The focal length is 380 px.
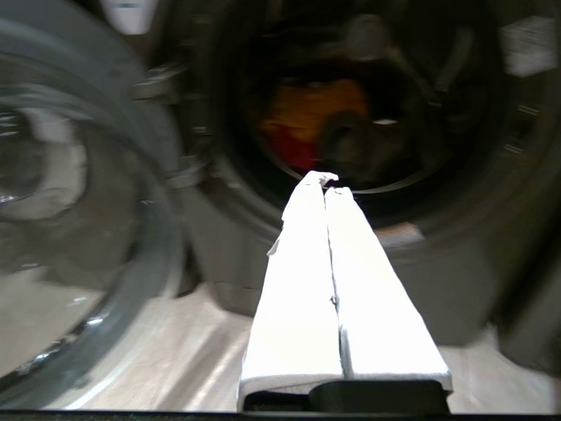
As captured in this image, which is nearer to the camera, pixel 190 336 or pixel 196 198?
pixel 196 198

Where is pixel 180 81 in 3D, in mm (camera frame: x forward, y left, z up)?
(558, 143, 185)

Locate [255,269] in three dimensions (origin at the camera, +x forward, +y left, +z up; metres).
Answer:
(0.790, 0.052, -0.120)

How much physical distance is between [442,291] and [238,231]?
1.348ft

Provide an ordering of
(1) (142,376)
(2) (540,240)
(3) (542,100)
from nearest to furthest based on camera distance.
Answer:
(3) (542,100), (2) (540,240), (1) (142,376)

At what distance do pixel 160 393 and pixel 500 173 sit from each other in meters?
0.83

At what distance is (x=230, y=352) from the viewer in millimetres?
933

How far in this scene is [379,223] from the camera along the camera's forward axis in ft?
2.24

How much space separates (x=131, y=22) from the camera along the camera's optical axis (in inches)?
18.30

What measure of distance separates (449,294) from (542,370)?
29.6 cm

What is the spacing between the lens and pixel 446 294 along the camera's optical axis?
752 mm

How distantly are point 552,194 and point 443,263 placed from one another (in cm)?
20.4

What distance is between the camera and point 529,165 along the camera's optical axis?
53.3 cm

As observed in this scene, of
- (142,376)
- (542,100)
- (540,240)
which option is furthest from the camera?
(142,376)

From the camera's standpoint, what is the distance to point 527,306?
0.74 metres

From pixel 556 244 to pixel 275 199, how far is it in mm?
484

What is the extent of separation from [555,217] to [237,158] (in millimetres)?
533

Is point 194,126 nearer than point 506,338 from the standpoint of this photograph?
Yes

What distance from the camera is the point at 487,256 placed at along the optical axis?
66.0cm

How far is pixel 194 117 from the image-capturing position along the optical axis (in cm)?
60.0

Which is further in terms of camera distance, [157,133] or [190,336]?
[190,336]

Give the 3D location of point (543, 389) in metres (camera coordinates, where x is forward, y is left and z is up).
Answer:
(0.784, -0.546, -0.371)

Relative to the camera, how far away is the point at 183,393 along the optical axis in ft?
2.87
